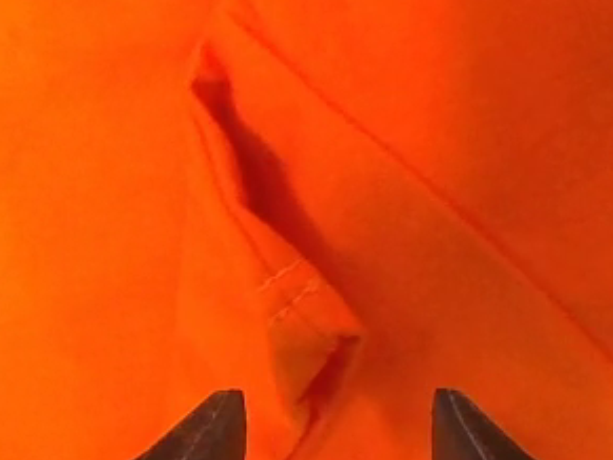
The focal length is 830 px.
the spot at (266, 51) to the spot at (302, 13) straight line (mm):
10
Euclidean distance the spot at (525, 296) to the spot at (342, 429) (mm):
52
lens-to-spot at (131, 285) distance (mm):
187
estimated 3D distance, the spot at (443, 374) to the spot at (266, 374) (mm):
38
the spot at (302, 13) distance from lens (mm):
156
